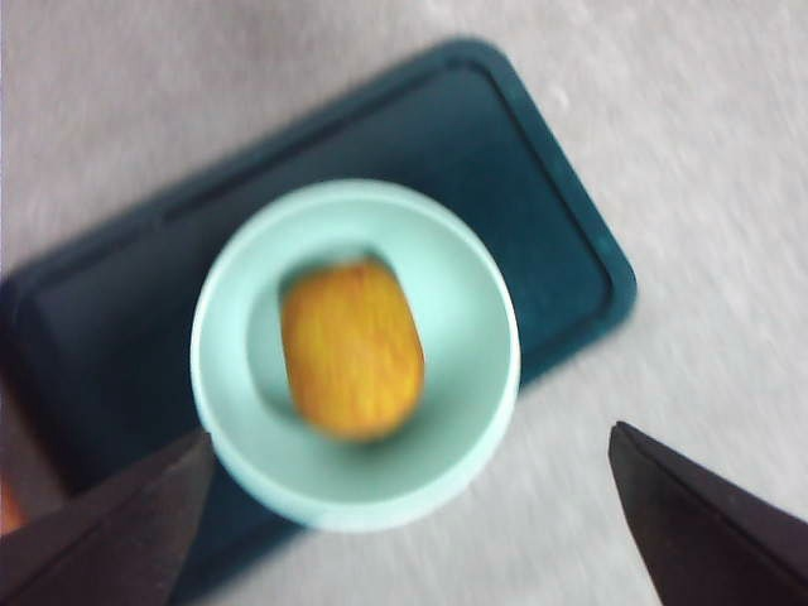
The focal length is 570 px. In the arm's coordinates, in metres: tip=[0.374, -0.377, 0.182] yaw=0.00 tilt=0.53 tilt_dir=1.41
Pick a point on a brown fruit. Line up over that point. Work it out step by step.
Brown fruit: at (351, 344)
Where the gripper would land: (392, 422)
Error right in the image ≈ -0.017 m
Error up in the image ≈ 0.030 m
Image right, in the arm's axes = (cos(yaw), sin(yaw)) = (cos(0.00), sin(0.00)) = (1.000, 0.000)
Image up, in the arm's axes = (-sin(yaw), cos(yaw)) = (0.000, 1.000)
Move = error right × image right + error up × image up = -0.017 × (1.000, 0.000) + 0.030 × (0.000, 1.000) = (-0.017, 0.030) m
New position = tip + move = (0.374, -0.377) + (-0.017, 0.030) = (0.357, -0.347) m
Distance to move = √((-0.017)² + 0.030²) = 0.034 m
Lined up already (within 0.02 m)? 0.034 ≥ 0.02, so no
